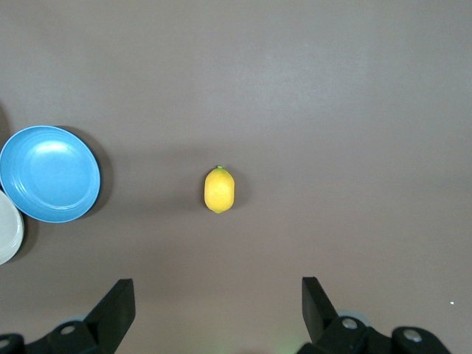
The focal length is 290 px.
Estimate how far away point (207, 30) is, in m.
0.54
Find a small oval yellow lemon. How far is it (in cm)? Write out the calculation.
Pixel: (218, 181)
Edges: (219, 166), (219, 212)
Span in pixels = 212 − 166 = 46 px
Real span ≈ 9.0 cm
Distance from the camera = focal length × real span / span in pixels = 290 × 9.0 / 46 = 56.7 cm
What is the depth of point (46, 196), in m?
0.59
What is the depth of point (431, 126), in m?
0.57
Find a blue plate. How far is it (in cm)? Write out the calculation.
Pixel: (49, 172)
Edges: (50, 126), (50, 222)
Span in pixels = 222 − 126 = 96 px
Real span ≈ 19.7 cm
Distance from the camera = focal length × real span / span in pixels = 290 × 19.7 / 96 = 59.5 cm
